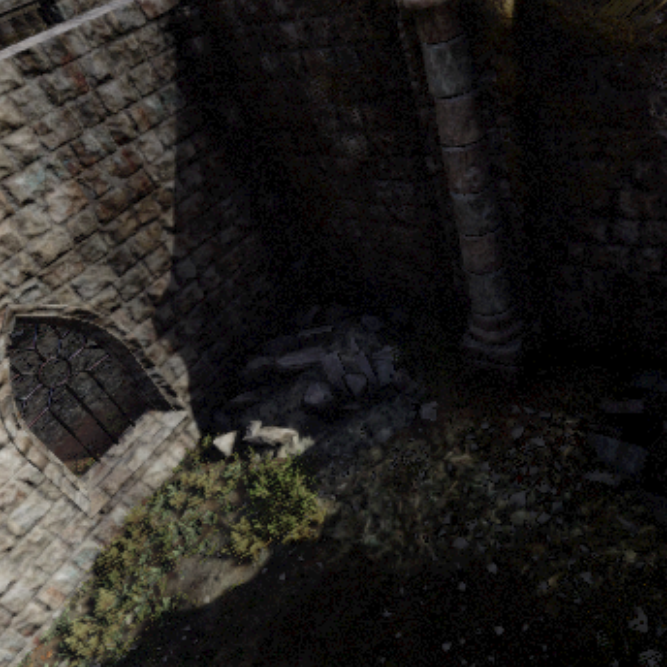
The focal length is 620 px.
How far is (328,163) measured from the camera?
9946mm

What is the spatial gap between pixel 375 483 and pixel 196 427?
3.57 meters

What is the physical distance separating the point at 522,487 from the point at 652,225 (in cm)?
400

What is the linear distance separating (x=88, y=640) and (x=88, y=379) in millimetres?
5754

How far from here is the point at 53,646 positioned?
9.79 meters

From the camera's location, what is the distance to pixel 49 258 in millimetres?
8763

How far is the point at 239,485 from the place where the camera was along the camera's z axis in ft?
34.6

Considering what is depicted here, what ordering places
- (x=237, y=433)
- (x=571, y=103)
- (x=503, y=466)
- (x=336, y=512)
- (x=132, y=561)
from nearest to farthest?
(x=571, y=103), (x=503, y=466), (x=336, y=512), (x=132, y=561), (x=237, y=433)

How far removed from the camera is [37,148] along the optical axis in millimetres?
8295

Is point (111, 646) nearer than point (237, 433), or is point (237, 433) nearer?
point (111, 646)

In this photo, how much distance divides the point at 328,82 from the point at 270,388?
211 inches

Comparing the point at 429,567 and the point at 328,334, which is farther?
the point at 328,334

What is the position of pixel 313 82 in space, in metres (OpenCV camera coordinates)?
(-0.26, -3.74, 9.01)

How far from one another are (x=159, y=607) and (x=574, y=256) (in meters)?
7.58

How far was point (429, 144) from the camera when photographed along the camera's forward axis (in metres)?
8.09

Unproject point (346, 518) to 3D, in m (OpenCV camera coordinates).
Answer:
(0.27, 2.65, 9.39)

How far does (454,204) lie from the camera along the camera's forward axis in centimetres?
829

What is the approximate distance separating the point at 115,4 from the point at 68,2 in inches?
322

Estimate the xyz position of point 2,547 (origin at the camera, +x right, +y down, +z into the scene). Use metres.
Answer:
(-4.26, 2.77, 9.29)

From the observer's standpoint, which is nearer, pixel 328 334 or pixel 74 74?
pixel 74 74

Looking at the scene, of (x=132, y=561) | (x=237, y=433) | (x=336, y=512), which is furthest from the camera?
(x=237, y=433)

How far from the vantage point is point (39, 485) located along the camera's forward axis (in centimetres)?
951

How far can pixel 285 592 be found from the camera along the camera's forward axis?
8.98m
